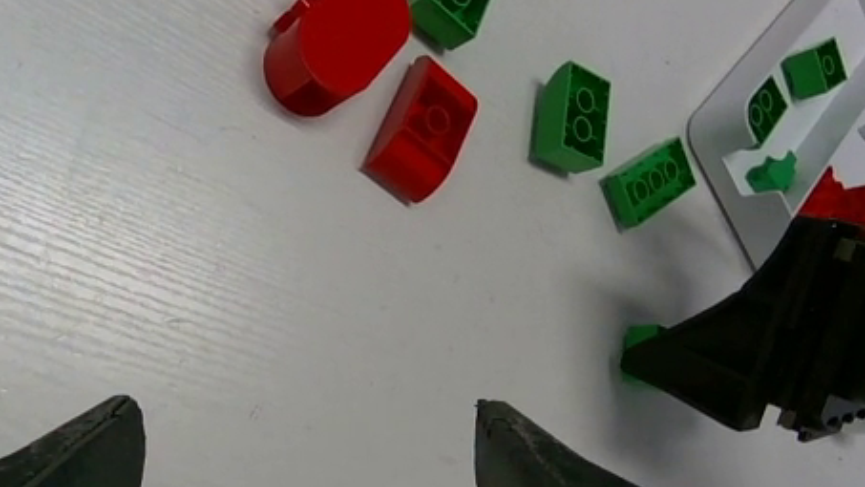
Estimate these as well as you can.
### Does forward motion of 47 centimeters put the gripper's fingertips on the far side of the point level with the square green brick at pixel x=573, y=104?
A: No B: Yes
B

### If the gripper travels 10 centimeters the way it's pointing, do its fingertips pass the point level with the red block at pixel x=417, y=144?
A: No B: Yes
A

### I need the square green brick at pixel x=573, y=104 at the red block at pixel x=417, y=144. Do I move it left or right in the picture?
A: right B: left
B

